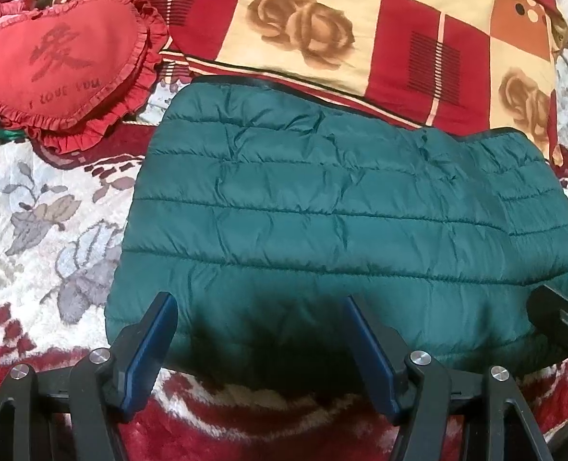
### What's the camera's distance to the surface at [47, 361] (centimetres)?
Approx. 18 centimetres.

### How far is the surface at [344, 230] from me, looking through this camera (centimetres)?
Approx. 17 centimetres.

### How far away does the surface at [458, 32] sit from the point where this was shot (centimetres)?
Approx. 44 centimetres.

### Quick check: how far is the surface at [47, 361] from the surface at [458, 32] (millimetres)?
Approx. 819 millimetres.

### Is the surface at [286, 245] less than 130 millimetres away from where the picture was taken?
No.

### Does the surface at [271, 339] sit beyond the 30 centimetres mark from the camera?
No.

